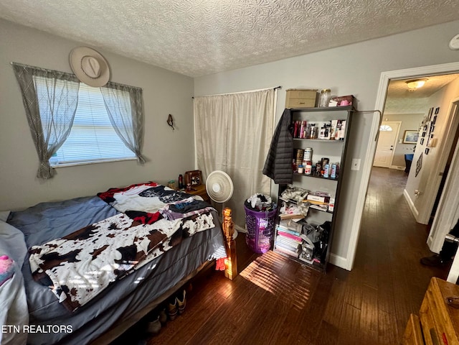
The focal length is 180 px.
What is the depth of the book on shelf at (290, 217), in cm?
206.2
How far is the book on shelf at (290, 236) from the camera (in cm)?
215.0
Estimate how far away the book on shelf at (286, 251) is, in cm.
221.7
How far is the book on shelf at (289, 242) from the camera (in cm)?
219.1
